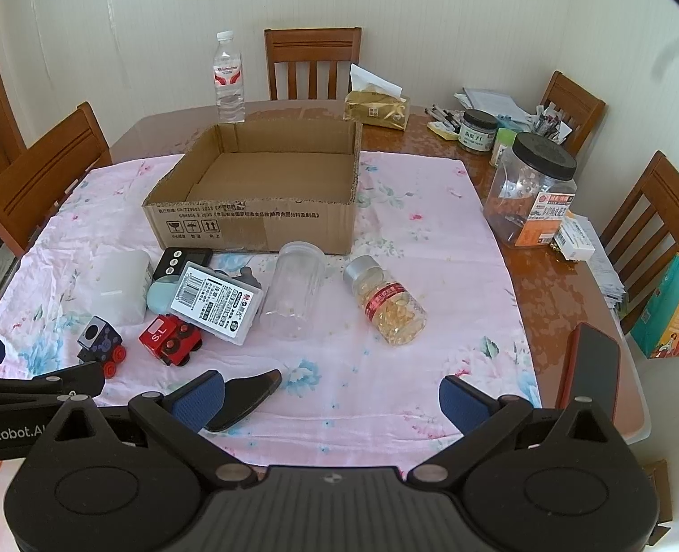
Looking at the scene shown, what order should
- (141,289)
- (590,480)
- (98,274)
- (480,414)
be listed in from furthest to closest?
1. (98,274)
2. (141,289)
3. (480,414)
4. (590,480)

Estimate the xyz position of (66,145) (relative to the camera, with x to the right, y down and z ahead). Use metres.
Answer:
(-0.639, -0.325, 0.544)

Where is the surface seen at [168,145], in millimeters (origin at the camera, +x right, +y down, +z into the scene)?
(-368, -291, 618)

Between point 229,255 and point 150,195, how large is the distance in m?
0.129

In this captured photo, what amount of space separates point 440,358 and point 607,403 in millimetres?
210

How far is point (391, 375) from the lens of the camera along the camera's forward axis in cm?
29.9

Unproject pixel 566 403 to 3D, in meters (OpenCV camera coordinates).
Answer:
(0.234, 0.125, 0.265)

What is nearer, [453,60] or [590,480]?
[590,480]

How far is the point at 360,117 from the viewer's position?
2.141 feet

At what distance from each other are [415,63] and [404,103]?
2.788 ft

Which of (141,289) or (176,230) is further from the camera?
(176,230)

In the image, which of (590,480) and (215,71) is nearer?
(590,480)

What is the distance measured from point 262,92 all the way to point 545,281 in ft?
4.562

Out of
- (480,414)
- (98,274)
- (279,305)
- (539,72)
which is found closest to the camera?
(480,414)

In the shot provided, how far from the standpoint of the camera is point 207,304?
0.965 feet

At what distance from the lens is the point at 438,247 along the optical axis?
1.360ft

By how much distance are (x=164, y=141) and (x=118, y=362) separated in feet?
1.789

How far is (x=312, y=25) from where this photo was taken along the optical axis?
109.0 cm

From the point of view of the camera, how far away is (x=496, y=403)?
0.298ft

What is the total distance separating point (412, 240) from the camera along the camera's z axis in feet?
1.376

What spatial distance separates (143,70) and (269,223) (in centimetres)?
147.2

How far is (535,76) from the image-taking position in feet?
3.843

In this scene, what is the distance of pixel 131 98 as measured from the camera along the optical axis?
1242mm
